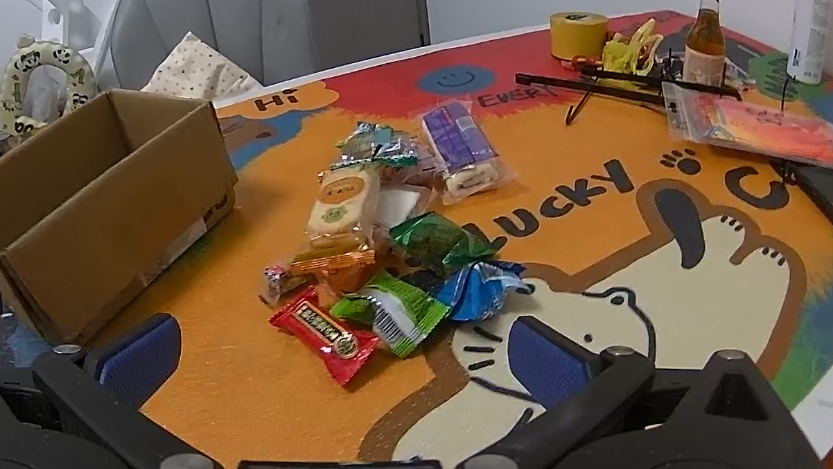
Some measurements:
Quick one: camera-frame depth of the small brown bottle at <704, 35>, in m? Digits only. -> 0.457
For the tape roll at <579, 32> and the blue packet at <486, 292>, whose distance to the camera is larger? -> tape roll
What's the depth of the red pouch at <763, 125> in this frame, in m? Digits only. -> 0.380
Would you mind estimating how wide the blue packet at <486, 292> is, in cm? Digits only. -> 4.4
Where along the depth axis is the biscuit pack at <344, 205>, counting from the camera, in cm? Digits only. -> 32.3
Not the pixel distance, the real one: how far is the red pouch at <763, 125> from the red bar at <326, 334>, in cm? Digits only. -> 45.6
